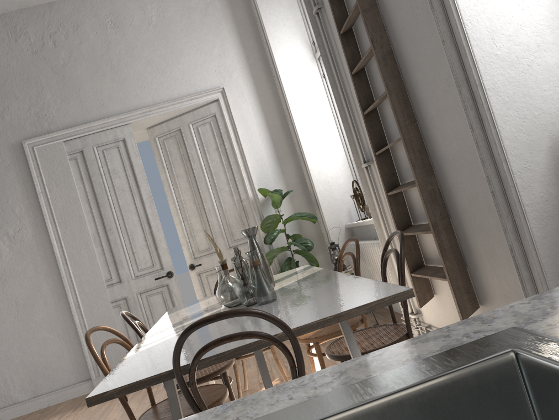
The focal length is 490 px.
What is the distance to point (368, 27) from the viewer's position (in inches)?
101

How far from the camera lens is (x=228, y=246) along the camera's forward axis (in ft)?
19.5

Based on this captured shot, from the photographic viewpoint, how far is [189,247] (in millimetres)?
6076

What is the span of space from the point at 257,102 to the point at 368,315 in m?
2.80

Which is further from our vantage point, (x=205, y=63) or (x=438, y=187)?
(x=205, y=63)

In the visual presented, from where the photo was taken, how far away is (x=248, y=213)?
5.84 metres

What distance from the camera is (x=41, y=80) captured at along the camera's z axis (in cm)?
566

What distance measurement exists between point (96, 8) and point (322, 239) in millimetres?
3816

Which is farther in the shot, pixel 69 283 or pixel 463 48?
pixel 69 283

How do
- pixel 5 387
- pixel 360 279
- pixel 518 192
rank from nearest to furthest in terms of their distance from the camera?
pixel 518 192 < pixel 360 279 < pixel 5 387

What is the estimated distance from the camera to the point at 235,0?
5.98 m

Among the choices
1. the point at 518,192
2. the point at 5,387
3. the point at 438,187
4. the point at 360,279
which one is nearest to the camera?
the point at 518,192

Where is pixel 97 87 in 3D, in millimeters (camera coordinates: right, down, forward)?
(-2127, -1427, 5726)

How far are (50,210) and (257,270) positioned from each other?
4.07 m

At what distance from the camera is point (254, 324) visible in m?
1.89

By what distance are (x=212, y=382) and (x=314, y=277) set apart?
1170mm

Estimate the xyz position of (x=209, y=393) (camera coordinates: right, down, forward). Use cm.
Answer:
(-33, 88, 234)

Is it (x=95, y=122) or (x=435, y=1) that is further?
(x=95, y=122)

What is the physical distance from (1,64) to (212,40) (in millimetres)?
2433

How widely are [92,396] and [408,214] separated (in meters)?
2.10

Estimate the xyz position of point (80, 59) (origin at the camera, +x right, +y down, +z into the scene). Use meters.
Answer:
(-2.33, -1.75, 5.73)

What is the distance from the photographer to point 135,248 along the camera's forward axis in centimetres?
567

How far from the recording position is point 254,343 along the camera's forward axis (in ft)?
5.14
